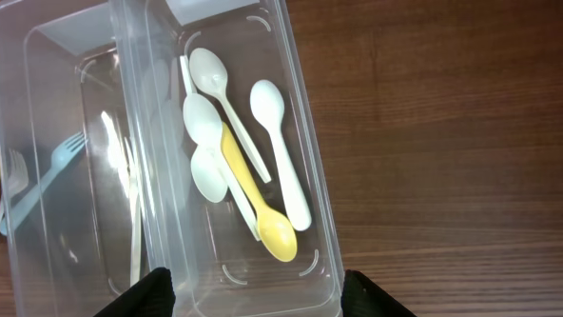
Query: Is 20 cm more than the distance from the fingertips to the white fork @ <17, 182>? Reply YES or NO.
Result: NO.
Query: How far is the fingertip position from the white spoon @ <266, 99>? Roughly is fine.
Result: 24 cm.
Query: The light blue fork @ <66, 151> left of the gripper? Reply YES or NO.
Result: YES.
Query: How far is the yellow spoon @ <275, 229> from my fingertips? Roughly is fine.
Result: 20 cm.
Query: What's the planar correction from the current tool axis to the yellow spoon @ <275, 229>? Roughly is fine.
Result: Right: 2 cm, down: 10 cm.
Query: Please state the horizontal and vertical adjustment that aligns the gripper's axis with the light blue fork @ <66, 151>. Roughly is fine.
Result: Left: 23 cm, down: 6 cm.
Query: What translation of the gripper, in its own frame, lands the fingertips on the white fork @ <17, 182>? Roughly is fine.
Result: Left: 30 cm, down: 10 cm, forward: 26 cm.
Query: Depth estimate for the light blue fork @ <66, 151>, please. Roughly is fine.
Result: 37 cm.
